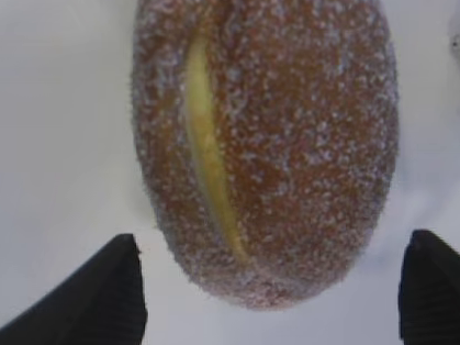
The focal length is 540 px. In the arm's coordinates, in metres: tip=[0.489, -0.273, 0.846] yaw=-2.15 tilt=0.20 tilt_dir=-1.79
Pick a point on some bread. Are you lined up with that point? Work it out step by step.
Bread: at (265, 95)
Spot straight below the gripper: (269, 247)
Gap right in the picture ≈ -0.001 m
Gap up in the picture ≈ 0.036 m
Picture right, in the arm's axes = (cos(yaw), sin(yaw)) = (cos(-2.15), sin(-2.15)) = (-0.547, -0.837)
Picture up, in the arm's axes = (-sin(yaw), cos(yaw)) = (0.837, -0.547)
Move = gap right * picture right + gap up * picture up = -0.001 * (-0.547, -0.837) + 0.036 * (0.837, -0.547) = (0.031, -0.019) m
New position = tip + move = (0.489, -0.273) + (0.031, -0.019) = (0.520, -0.292) m
Distance to move = sqrt(0.031^2 + (-0.019)^2) = 0.036 m
Lined up (within 0.02 m)? 0.036 >= 0.02, so no
